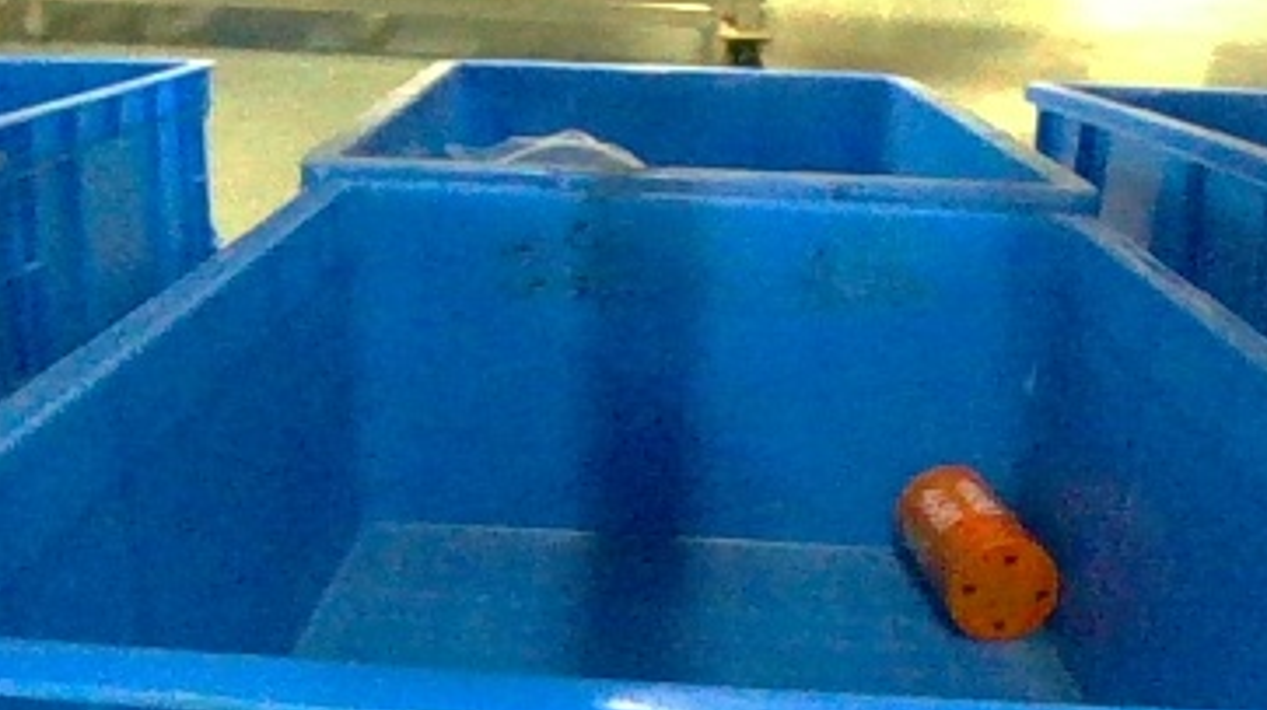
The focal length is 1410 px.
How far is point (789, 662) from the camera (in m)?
0.543
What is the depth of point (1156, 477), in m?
0.458
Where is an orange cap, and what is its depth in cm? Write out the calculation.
Location: (992, 578)
Opposite edges: (938, 588), (1017, 518)
Size in pixels = sqrt((1017 - 938)^2 + (588 - 518)^2) = 106 px
Physical size ≈ 4.2 cm
Distance from the camera = focal length * physical size / size in pixels = 1410 * 4.2 / 106 = 55.9 cm
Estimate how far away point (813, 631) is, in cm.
56.2
